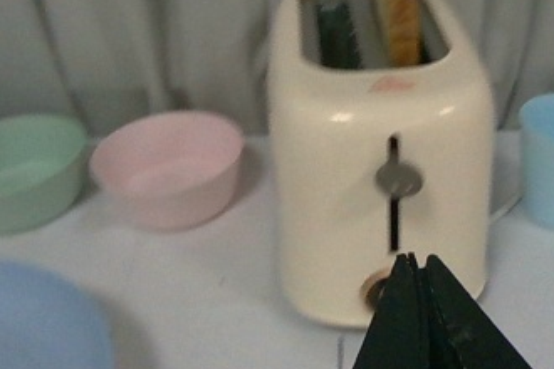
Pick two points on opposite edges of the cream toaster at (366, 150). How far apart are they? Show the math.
Actual size: about 12.1 cm
Edge pixels: (274, 157), (492, 142)
Size in pixels = sqrt((492 - 274)^2 + (157 - 142)^2) = 219 px
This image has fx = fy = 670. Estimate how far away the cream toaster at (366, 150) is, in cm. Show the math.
Distance = focal length * actual size / size in pixels = 670 * 12.1 / 219 = 37.0 cm
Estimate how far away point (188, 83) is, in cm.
57.3
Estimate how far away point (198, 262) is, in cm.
48.4
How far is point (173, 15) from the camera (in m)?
0.543
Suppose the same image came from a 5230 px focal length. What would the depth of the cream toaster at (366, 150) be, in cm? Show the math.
Distance = focal length * actual size / size in pixels = 5230 * 12.1 / 219 = 289.0 cm
